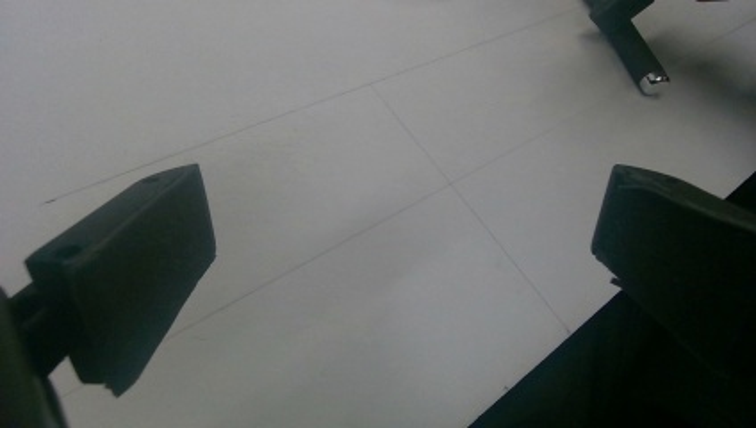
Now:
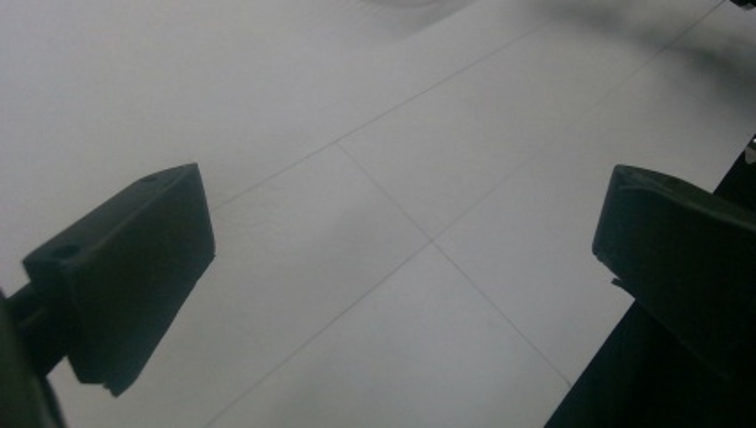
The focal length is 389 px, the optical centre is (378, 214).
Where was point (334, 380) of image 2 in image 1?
[342, 290]
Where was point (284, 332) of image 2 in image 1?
[301, 242]
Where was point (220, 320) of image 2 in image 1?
[243, 222]
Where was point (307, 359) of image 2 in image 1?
[319, 268]
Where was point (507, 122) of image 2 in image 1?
[539, 89]
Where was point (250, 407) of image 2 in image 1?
[262, 300]
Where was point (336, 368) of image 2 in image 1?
[345, 280]
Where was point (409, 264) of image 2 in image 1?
[426, 201]
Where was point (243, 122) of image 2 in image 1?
[284, 55]
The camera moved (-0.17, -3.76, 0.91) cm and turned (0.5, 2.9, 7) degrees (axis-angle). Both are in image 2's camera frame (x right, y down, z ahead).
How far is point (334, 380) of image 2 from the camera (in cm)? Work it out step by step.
In image 1: (342, 290)
Lens distortion: small
With the camera's turn undone = (342, 290) rotated by (-0.5, -2.9, -7) degrees = (332, 299)
Shift in y = 299 - 380 = -81 px
Pixels from centre = 299 - 214 = 85 px
Depth = (focal length * move down - pixels from centre * move ahead) / shift = (389 * (-3.76) - 85 * 0.91) / (-81) = (-1462.64 - 77.35) / (-81) = -1539.99 / (-81) = 19.0 cm
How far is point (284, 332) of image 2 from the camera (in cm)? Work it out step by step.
In image 1: (301, 242)
Lens distortion: small
With the camera's turn undone = (301, 242) rotated by (-0.5, -2.9, -7) degrees = (285, 256)
Shift in y = 256 - 332 = -76 px
Pixels from centre = 256 - 214 = 42 px
Depth = (focal length * move down - pixels from centre * move ahead) / shift = (389 * (-3.76) - 42 * 0.91) / (-76) = (-1462.64 - 38.22) / (-76) = -1500.86 / (-76) = 19.7 cm
